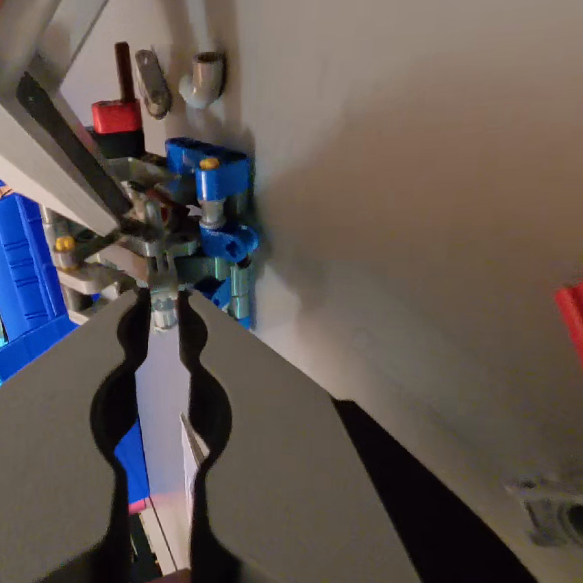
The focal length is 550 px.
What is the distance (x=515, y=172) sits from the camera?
0.082 meters

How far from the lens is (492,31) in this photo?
81mm

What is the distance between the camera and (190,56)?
0.170m

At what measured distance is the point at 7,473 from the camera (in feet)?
0.234

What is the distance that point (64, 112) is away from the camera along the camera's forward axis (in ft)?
0.497

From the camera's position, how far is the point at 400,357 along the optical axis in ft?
0.367

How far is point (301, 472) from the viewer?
8.3cm

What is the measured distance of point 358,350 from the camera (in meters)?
0.124

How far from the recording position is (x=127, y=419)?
104 mm
